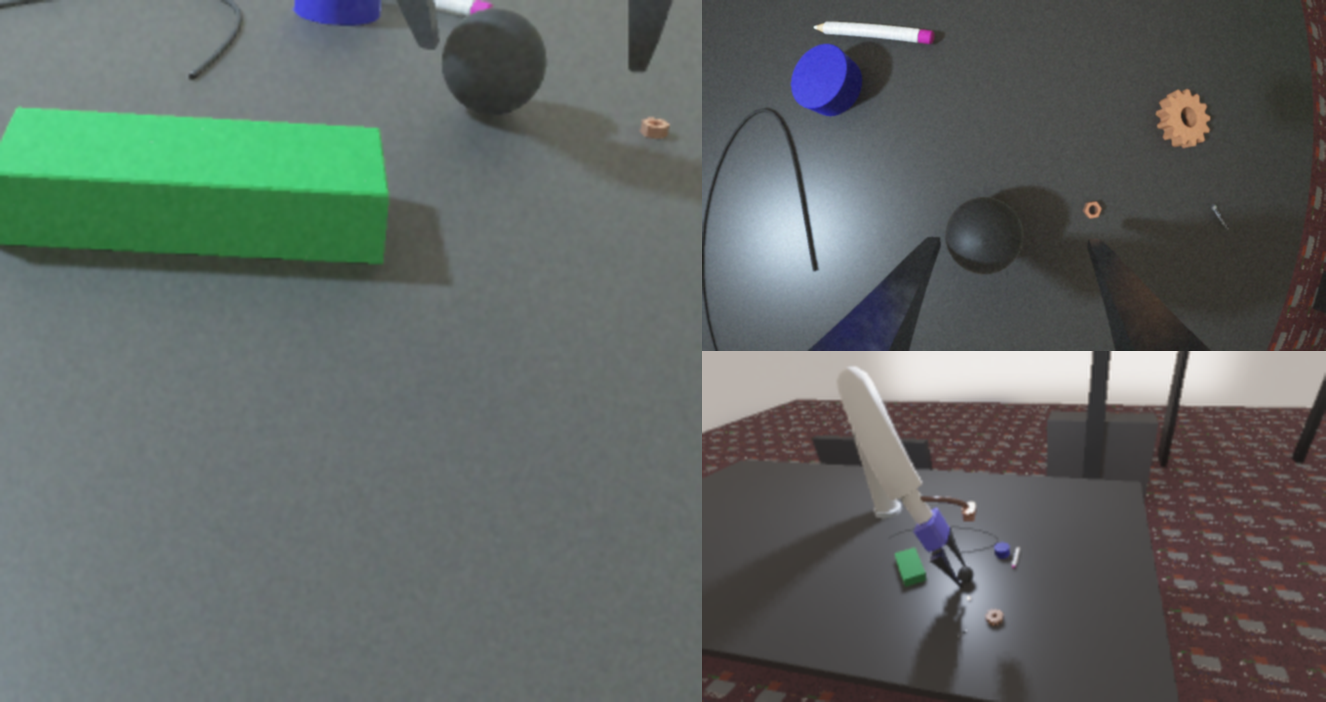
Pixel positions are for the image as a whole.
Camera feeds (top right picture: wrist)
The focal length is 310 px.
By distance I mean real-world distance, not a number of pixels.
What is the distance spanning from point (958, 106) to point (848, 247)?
11.8 centimetres

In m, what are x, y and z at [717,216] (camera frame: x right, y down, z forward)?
(-0.244, 0.033, 0.171)

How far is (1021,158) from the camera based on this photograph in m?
0.19

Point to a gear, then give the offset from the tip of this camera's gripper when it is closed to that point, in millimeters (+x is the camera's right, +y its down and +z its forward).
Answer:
[1191, 114], offset (127, -80, 32)

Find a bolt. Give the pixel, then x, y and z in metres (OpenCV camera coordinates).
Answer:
(1219, 216), at (0.156, 0.031, 0.199)

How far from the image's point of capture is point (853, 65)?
0.17 meters

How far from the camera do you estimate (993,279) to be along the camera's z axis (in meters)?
0.19

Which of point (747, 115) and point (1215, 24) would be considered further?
point (1215, 24)

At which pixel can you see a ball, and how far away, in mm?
(984,235), 146 mm

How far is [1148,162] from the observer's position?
0.20 metres

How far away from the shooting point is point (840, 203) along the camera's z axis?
0.18 meters

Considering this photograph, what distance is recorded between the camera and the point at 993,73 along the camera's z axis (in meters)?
0.19

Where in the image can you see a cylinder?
[826,80]

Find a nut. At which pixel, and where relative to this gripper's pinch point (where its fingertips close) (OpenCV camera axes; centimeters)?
(1096, 211), offset (5.2, -1.3, 3.0)

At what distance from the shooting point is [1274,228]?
0.21 meters

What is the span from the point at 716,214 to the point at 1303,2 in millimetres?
2362

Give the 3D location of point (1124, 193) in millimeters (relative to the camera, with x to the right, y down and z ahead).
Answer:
(73, 12, 196)

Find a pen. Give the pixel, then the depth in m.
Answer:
(877, 31), 0.178 m

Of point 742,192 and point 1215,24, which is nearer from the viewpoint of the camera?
point 742,192

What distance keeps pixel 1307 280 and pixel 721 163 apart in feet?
6.35

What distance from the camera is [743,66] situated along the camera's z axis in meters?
0.18

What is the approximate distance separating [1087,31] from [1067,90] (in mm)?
48

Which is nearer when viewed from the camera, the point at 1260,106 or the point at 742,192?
the point at 742,192
